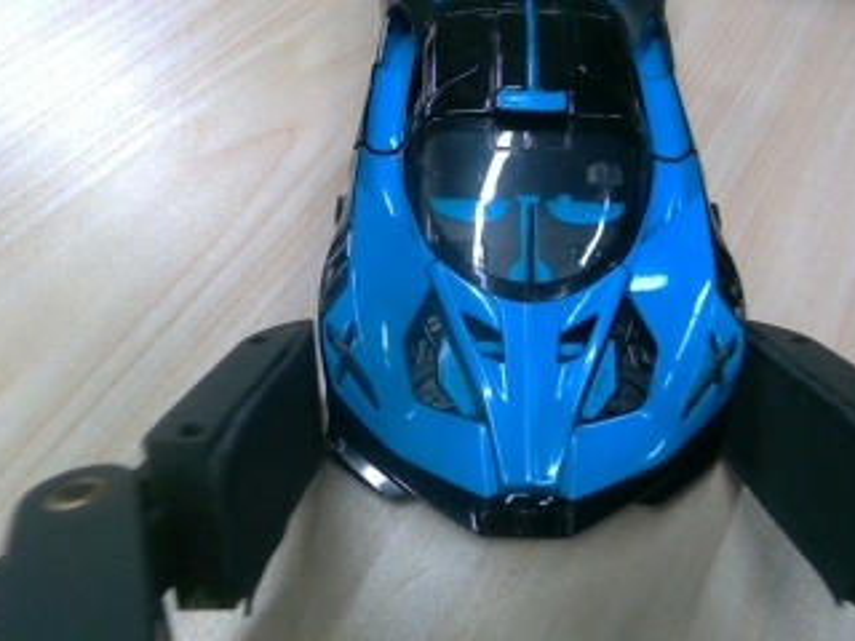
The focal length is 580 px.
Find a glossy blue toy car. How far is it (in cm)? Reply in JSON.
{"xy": [533, 300], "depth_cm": 8.3}
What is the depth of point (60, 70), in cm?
15.4
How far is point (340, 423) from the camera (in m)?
0.087
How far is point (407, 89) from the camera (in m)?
0.100
